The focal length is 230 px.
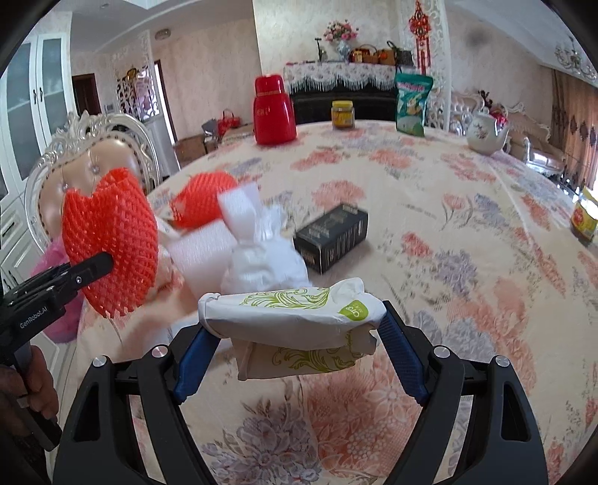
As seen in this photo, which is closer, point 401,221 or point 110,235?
point 110,235

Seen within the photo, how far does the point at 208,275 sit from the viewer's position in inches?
8.00

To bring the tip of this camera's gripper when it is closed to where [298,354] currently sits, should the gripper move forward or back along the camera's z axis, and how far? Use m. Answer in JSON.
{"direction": "back", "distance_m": 0.018}

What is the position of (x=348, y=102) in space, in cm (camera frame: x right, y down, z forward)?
(17.8, -53.2, 71.5)

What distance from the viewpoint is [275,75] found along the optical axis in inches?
21.89

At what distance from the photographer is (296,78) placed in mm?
1904

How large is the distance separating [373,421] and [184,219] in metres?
0.333

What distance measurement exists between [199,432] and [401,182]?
0.468 meters

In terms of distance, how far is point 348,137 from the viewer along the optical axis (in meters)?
0.679

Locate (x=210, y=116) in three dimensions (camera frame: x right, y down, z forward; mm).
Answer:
(-1580, -2295, 3357)

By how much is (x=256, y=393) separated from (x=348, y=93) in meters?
2.604

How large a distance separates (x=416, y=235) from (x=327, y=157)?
33.7 cm

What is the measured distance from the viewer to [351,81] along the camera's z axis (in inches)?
76.81

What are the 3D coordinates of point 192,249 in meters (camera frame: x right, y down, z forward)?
(-0.107, 0.003, 0.211)

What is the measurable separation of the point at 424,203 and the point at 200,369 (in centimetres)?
37.2

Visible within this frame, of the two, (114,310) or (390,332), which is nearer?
(390,332)

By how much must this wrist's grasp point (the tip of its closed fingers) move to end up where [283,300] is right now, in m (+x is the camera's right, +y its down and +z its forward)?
(-0.010, -0.009, -0.016)

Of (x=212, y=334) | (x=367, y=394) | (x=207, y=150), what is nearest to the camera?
(x=212, y=334)

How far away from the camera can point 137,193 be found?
0.144m

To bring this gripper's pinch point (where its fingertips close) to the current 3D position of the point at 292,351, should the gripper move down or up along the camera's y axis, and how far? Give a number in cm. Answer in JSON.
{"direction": "down", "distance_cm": 1.8}

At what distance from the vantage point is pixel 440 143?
0.626 m

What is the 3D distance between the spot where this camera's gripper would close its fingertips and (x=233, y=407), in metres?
0.101

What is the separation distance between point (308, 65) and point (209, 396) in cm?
260.3

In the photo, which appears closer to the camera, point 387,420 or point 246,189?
point 387,420

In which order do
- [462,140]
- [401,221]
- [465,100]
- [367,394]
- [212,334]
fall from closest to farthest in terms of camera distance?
1. [212,334]
2. [367,394]
3. [401,221]
4. [462,140]
5. [465,100]

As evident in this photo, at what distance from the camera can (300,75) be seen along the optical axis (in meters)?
1.887

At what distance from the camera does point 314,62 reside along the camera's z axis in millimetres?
1900
